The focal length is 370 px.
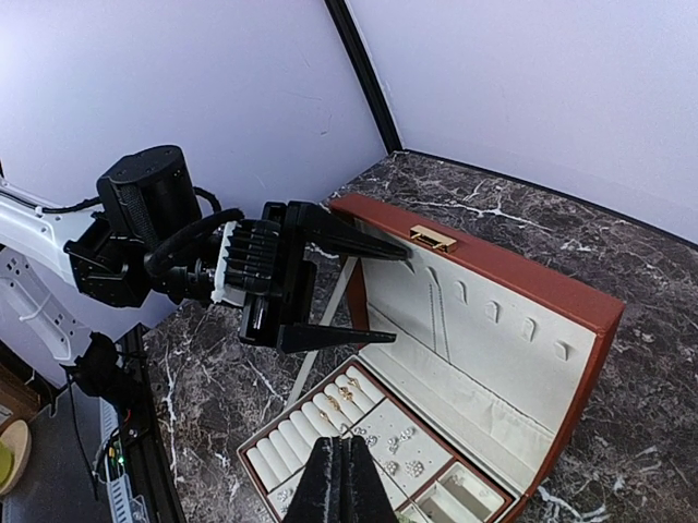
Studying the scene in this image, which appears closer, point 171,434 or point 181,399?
point 171,434

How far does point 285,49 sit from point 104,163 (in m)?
0.425

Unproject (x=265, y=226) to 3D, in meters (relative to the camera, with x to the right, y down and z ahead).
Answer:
(-0.035, -0.017, 0.176)

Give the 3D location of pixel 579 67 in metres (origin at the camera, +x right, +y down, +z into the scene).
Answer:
(0.323, -0.262, 0.382)

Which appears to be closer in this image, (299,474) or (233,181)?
(299,474)

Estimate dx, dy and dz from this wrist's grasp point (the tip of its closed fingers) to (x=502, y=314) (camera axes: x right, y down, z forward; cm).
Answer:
(9.9, -2.1, 11.7)

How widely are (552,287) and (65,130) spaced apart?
0.742m

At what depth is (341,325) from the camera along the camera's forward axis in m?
0.511

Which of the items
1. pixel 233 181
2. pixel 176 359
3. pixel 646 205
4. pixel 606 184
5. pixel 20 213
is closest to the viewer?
pixel 20 213

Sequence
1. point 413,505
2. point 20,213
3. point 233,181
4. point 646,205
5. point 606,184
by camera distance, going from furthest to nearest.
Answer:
point 233,181
point 606,184
point 646,205
point 20,213
point 413,505

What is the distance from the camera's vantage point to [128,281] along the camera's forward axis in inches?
10.87

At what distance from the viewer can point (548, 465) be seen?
0.197 meters

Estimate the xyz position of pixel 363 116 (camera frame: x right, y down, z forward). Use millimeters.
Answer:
(59, -345, 835)

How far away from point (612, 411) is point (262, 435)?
354 mm

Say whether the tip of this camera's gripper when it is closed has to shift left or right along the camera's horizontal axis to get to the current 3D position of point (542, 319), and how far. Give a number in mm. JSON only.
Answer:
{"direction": "right", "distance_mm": 112}

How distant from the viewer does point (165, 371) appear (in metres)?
0.581

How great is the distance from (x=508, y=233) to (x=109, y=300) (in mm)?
509

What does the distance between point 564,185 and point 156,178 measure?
1.928 feet

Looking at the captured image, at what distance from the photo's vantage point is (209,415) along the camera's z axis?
1.549ft

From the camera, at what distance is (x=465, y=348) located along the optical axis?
256mm

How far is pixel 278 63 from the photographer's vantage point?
2.251ft

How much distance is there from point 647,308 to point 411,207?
425mm

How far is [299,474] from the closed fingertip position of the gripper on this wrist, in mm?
253

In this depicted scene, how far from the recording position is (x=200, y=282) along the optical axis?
0.875ft

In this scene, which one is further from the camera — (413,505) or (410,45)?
(410,45)

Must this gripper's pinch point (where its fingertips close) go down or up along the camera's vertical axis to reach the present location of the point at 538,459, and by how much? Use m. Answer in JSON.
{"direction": "down", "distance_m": 0.092}

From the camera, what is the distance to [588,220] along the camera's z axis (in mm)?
459
